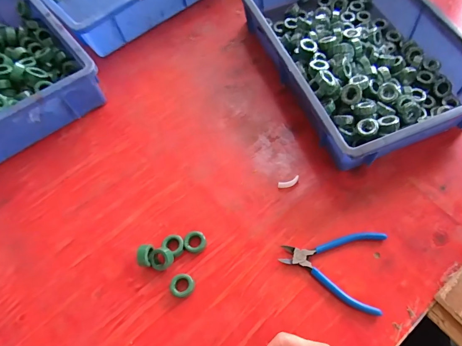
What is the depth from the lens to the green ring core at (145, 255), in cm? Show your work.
Opposite edges: (145, 244), (145, 267)
Real size across the line of sight ≈ 3.2 cm
Size in the image = 267 − 244 = 23 px
Focal length ≈ 310 px
Depth = focal length × real size ÷ size in the image = 310 × 3.2 ÷ 23 = 43.1 cm
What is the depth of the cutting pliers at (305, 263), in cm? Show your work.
Opposite edges: (281, 247), (382, 314)
Real size across the line of sight ≈ 16.9 cm
Size in the image = √((382 − 281)² + (314 − 247)²) = 121 px
Depth = focal length × real size ÷ size in the image = 310 × 16.9 ÷ 121 = 43.3 cm
